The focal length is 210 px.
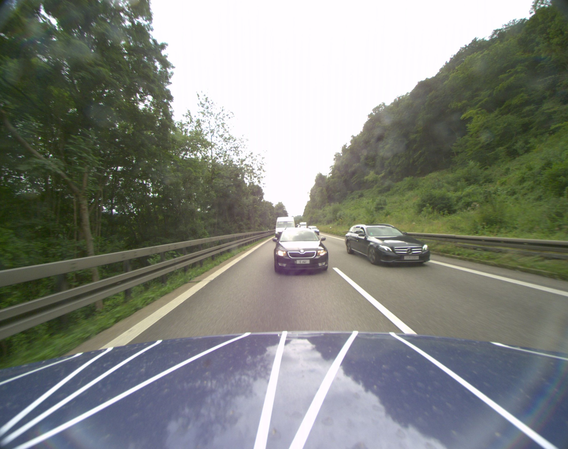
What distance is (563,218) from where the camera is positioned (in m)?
9.22

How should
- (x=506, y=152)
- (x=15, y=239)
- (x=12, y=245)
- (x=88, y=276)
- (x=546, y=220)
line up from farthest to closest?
1. (x=506, y=152)
2. (x=546, y=220)
3. (x=15, y=239)
4. (x=12, y=245)
5. (x=88, y=276)

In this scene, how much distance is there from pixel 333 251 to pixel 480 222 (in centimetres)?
924

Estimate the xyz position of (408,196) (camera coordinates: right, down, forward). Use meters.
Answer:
(32.44, -7.18, 54.22)

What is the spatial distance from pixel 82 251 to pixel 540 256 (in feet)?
47.6

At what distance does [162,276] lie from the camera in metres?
5.24

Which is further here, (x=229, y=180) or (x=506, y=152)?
(x=506, y=152)

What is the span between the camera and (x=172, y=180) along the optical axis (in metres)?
13.6

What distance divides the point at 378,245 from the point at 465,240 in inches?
134

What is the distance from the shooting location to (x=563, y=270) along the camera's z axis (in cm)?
510

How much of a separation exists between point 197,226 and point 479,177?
5223cm

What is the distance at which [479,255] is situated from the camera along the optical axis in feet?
24.1

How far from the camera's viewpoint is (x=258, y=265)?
350 inches

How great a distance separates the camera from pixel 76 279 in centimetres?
335

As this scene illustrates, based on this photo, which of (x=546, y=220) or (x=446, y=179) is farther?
(x=446, y=179)

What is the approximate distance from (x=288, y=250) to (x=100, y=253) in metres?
8.76

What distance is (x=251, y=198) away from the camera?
109ft

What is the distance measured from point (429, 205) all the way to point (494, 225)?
18128mm

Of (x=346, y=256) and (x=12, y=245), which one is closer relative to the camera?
(x=12, y=245)

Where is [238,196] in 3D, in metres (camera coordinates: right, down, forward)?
(-6.69, -4.07, 30.45)

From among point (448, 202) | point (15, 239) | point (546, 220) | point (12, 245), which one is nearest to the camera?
point (12, 245)

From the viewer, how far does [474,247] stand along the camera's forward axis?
785cm

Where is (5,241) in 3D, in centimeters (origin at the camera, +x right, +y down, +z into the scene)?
(-784, 48, 591)
